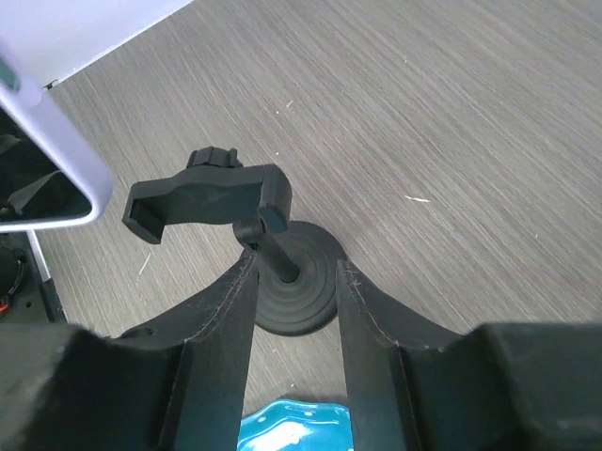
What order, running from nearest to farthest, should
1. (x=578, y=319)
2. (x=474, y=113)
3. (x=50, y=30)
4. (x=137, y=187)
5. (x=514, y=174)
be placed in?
(x=137, y=187)
(x=578, y=319)
(x=514, y=174)
(x=474, y=113)
(x=50, y=30)

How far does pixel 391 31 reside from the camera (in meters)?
0.444

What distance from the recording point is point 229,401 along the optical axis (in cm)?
9.4

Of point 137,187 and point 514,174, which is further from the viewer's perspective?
point 514,174

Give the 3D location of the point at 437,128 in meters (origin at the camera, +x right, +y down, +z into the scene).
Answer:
(0.144, -0.103, 0.391)

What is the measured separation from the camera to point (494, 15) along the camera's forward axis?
16.86 inches

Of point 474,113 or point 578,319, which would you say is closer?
point 578,319

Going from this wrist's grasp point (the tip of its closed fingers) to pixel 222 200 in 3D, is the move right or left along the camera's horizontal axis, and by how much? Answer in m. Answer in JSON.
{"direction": "left", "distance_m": 0.034}

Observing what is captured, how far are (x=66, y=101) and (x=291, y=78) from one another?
1.012 ft

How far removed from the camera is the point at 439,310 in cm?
33.0

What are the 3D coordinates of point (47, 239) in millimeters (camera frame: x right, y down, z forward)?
(-295, 16, 422)

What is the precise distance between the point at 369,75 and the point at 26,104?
0.402 metres

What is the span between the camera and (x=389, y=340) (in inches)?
2.68

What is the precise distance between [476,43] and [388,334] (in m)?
0.454

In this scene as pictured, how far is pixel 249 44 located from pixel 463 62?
0.858ft

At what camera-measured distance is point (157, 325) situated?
8.0 centimetres

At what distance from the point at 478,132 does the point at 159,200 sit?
1.108ft

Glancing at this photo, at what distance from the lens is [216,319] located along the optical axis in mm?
84

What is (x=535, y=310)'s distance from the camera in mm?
317

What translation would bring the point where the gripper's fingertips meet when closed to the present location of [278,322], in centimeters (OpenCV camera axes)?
(-1.9, 7.2, 19.0)

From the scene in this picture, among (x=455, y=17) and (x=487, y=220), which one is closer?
(x=487, y=220)

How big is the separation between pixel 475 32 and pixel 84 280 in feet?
1.717

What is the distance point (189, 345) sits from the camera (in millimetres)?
63

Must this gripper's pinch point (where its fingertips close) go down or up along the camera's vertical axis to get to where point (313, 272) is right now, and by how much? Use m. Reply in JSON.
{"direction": "down", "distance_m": 0.027}

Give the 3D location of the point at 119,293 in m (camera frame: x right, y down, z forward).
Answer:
(-0.192, 0.072, 0.384)

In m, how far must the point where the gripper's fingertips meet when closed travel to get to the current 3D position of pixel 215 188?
0.051

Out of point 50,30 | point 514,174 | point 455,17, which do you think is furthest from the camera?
point 50,30
